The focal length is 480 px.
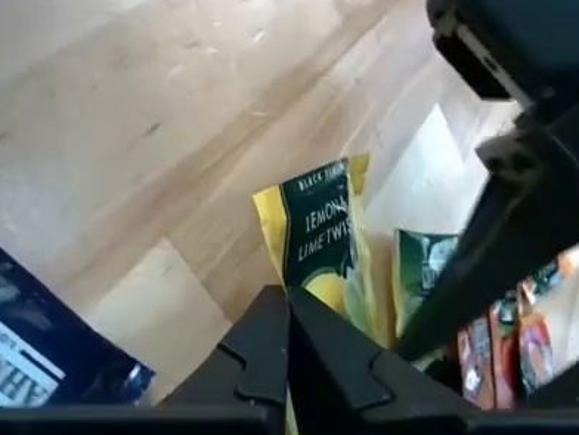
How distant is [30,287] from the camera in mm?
74

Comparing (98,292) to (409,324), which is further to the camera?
(409,324)

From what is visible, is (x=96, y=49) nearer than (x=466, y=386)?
Yes

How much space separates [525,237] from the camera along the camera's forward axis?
14.0 centimetres

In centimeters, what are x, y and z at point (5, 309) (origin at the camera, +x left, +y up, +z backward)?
(4.5, -1.4, -7.1)

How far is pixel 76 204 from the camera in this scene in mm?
82

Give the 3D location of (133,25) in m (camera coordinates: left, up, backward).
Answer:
(0.031, 0.038, -0.094)

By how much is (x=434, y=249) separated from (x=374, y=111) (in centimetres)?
5.0

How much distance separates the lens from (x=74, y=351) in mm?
78

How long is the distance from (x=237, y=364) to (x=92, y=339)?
0.098 feet

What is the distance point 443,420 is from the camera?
0.04 meters

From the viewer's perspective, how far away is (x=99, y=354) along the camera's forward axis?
3.18 inches

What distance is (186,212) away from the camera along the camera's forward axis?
0.324 feet

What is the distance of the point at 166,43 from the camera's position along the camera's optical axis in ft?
0.33

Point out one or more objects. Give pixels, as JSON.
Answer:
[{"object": "yellow lemon-lime sachet", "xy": [319, 233]}]

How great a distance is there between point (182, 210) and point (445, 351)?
10.9 centimetres

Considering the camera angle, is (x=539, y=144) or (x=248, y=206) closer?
(x=248, y=206)
